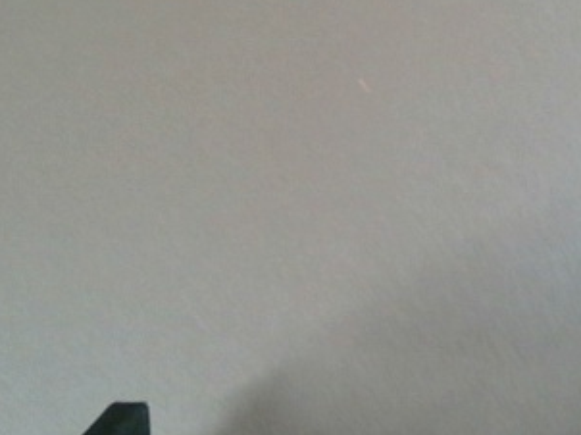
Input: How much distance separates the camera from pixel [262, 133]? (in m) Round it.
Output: 0.22 m
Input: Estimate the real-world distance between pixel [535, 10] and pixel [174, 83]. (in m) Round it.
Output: 0.11 m
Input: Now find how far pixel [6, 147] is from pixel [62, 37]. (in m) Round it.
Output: 0.04 m
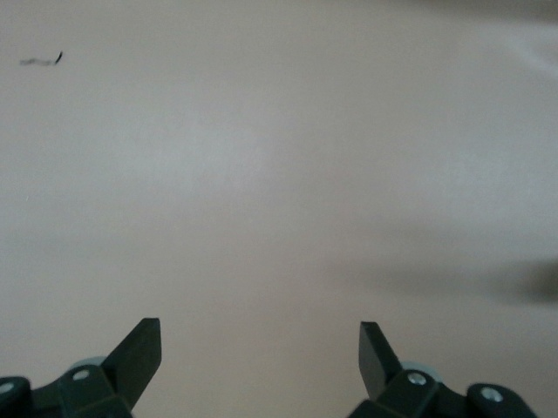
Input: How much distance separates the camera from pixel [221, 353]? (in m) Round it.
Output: 0.65 m
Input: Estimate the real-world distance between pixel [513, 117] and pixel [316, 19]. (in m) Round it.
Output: 0.39 m
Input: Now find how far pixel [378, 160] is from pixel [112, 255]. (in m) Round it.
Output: 0.53 m
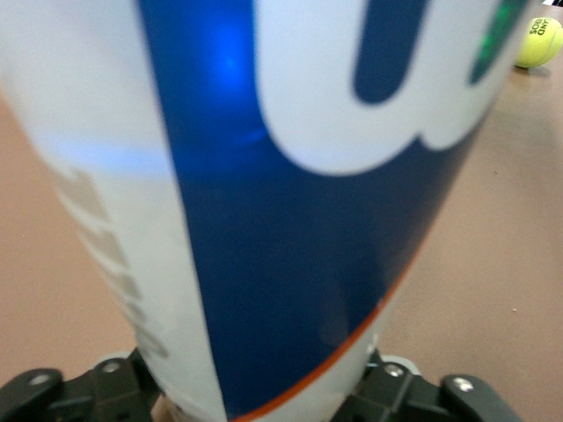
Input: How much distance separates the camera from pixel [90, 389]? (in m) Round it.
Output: 0.10 m
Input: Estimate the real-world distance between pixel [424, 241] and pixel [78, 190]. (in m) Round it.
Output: 0.22 m
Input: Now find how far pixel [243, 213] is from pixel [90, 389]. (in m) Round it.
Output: 0.08 m
